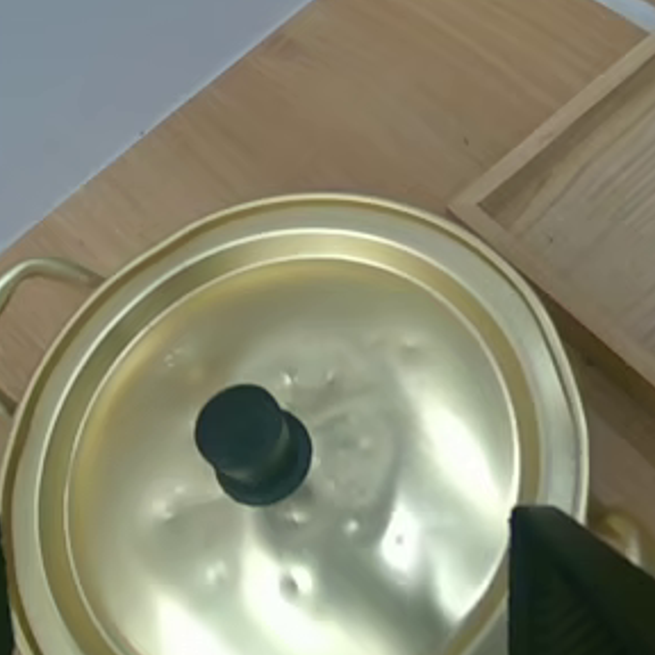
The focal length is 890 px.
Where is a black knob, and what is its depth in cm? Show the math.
Pixel: (255, 444)
Endpoints: (218, 478), (284, 412)
Size in the image = sqrt((284 - 218)^2 + (478 - 412)^2) = 93 px
Actual size ≈ 2.3 cm
Depth = focal length * actual size / size in the image = 890 * 2.3 / 93 = 22.0 cm
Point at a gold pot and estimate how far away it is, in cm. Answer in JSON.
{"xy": [260, 567], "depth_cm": 23.2}
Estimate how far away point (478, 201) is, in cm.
32.3
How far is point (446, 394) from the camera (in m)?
0.242
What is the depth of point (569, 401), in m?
0.230
